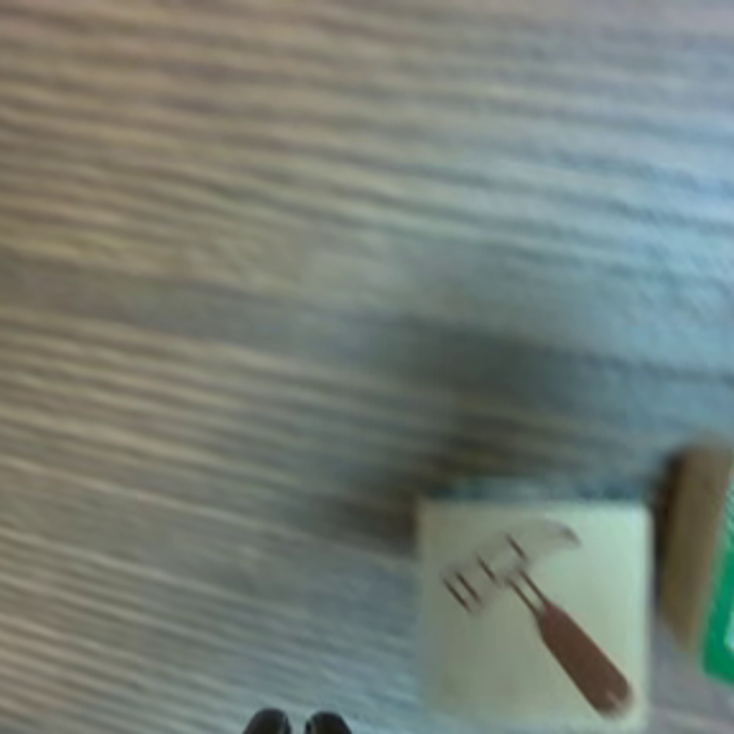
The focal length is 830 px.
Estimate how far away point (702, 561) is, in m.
0.109
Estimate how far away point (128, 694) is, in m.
0.156
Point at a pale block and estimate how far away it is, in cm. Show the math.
Location: (536, 564)
Edge pixels: (423, 610), (647, 618)
Size in pixels = √((647 - 423)² + (618 - 610)²) = 224 px
Physical size ≈ 2.8 cm
Distance = focal length · physical size / size in pixels = 830 · 2.8 / 224 = 10.4 cm
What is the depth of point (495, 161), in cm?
13.4
